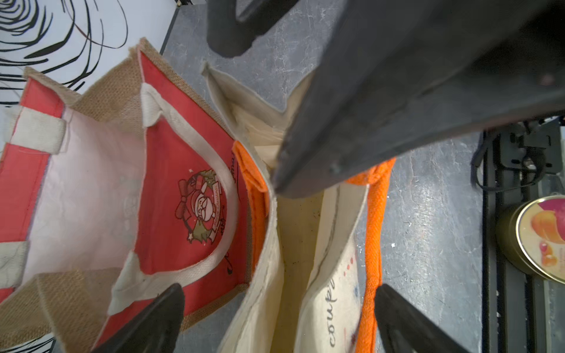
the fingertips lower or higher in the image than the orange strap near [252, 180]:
lower
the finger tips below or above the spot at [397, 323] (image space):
above
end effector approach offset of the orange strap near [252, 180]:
6 cm
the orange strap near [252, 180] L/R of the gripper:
left
